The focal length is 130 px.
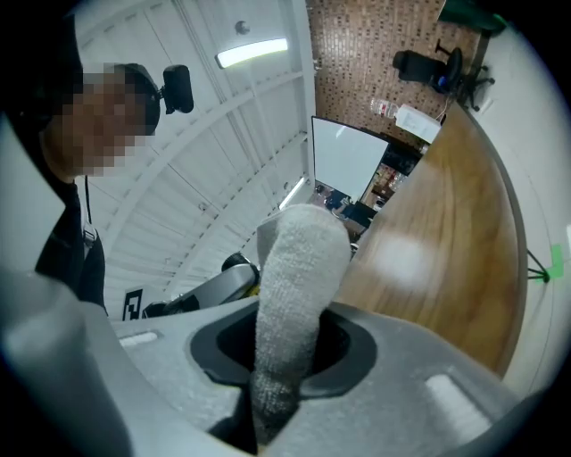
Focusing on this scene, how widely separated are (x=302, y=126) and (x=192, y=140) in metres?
2.763

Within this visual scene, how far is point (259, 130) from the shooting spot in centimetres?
217.4

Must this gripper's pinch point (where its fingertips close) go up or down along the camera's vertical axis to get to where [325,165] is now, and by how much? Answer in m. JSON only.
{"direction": "up", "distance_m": 0.981}

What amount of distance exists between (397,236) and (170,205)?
2.427 meters

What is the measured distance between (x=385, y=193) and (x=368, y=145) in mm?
2191

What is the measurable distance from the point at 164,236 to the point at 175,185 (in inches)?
34.12

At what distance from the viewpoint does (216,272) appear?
132.74 inches

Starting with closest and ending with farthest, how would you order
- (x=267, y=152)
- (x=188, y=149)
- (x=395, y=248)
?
(x=395, y=248) < (x=188, y=149) < (x=267, y=152)

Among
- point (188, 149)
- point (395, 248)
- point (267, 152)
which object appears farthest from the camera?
point (267, 152)

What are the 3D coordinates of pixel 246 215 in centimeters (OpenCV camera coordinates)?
(-100.5, -33.4, 327.3)

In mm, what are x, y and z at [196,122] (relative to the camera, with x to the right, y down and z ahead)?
(-1118, -1318, 1225)

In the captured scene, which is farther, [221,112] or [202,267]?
[202,267]

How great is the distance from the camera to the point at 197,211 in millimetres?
2066

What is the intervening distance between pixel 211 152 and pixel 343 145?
1.852m

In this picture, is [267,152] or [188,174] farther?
[267,152]

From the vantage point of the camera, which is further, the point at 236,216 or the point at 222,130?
the point at 236,216

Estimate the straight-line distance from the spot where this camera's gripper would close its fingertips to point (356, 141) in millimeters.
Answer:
1619

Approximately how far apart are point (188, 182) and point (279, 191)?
260.4 cm

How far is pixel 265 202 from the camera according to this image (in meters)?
3.622

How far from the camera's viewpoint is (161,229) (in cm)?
163.1

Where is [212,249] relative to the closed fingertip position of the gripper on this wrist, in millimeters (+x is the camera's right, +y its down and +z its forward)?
(-1697, 419, 2746)

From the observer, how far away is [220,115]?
133.6 cm

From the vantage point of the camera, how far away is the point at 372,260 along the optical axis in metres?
0.342

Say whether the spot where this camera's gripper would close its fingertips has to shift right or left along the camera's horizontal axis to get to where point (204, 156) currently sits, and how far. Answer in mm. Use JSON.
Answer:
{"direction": "left", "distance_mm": 1217}

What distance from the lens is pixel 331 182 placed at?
2077 millimetres

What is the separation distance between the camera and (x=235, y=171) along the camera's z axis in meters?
2.317

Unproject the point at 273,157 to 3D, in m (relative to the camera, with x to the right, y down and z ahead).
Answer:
(-0.297, -1.572, 2.752)
